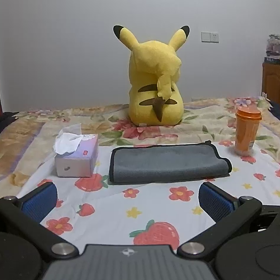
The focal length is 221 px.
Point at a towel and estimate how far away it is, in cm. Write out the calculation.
Position in the image: (169, 164)
Endpoints: (109, 167), (228, 159)
Size in the image = sqrt((228 - 109)^2 + (167 - 159)^2) = 119 px
Real size: about 30.2 cm
Depth = focal length * real size / size in the image = 221 * 30.2 / 119 = 56.1 cm
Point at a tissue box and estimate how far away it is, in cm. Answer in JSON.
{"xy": [77, 158], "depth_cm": 51.2}
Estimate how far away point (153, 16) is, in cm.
166.9
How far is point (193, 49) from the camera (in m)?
1.779
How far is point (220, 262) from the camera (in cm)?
5.1
